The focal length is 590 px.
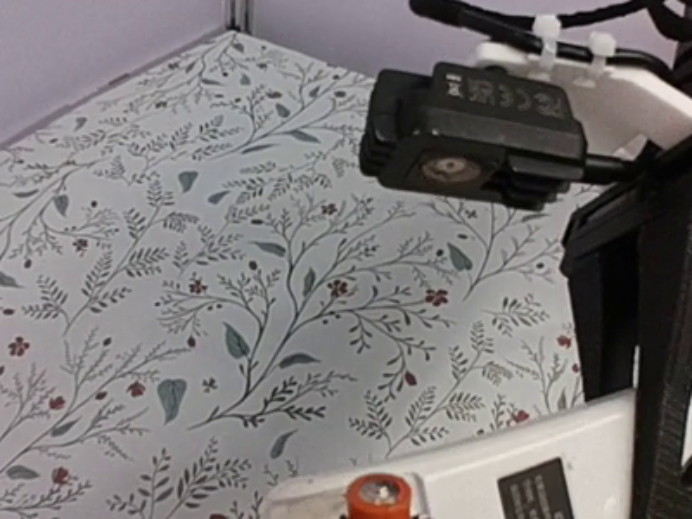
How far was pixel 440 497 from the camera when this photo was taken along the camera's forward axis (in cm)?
11.6

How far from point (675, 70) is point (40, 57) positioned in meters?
0.615

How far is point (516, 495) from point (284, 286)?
33.8cm

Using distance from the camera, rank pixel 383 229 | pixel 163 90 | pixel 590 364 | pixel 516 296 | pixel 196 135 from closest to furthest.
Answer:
1. pixel 590 364
2. pixel 516 296
3. pixel 383 229
4. pixel 196 135
5. pixel 163 90

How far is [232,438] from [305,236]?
190 mm

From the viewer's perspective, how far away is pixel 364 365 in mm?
398

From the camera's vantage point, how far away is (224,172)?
0.536m

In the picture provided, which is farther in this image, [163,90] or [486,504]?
[163,90]

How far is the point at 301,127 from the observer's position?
59.9cm

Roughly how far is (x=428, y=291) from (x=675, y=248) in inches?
12.91

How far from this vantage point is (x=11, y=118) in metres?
0.566

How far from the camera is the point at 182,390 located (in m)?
0.373

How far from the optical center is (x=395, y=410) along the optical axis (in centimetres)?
37.5

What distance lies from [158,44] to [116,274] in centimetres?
40.9

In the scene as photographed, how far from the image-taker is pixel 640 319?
133 mm

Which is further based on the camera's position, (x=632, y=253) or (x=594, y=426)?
(x=632, y=253)

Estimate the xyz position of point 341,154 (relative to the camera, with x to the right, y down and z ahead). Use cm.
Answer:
(-0.4, -10.2, 56.8)

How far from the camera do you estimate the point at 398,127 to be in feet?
0.442

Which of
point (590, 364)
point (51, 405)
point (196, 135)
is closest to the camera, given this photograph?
point (590, 364)

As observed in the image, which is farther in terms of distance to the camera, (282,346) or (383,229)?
(383,229)

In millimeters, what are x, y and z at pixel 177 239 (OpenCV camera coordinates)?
(-137, -16, 468)

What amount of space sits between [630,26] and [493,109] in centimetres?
52.3

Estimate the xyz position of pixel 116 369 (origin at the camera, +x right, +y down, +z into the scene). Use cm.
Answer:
(-15.6, 7.5, 37.7)
